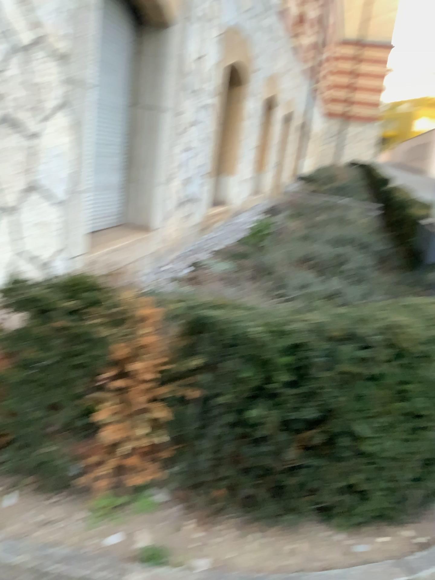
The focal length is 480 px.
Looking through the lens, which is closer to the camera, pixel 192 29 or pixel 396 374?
pixel 396 374

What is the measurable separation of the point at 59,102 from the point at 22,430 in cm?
181

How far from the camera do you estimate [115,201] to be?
164 inches

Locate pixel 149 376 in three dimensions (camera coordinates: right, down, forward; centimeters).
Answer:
(-24, 34, 173)

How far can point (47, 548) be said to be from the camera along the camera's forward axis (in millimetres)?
1596

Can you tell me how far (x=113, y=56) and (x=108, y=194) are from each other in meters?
1.07

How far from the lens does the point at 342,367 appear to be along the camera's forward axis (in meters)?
1.58

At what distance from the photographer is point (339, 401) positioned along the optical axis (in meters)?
1.60

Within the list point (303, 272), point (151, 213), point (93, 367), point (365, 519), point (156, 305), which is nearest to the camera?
point (93, 367)

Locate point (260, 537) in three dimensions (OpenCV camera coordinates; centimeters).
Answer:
(16, 93, 176)

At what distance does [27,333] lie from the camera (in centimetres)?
163

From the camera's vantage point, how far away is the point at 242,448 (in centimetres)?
172

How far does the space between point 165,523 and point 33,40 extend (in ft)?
7.45

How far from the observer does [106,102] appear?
10.7ft

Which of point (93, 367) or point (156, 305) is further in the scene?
point (156, 305)

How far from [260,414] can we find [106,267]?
2138 millimetres

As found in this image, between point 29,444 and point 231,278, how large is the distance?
2.43 meters

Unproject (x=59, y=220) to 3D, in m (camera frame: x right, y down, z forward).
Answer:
(-0.95, -0.38, 2.86)

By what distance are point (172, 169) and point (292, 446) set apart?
11.2 feet

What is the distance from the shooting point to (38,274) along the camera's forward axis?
2711mm

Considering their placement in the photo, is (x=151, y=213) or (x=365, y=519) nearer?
(x=365, y=519)

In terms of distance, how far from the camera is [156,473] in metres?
1.82

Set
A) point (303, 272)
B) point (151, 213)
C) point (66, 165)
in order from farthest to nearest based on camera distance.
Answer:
1. point (151, 213)
2. point (303, 272)
3. point (66, 165)
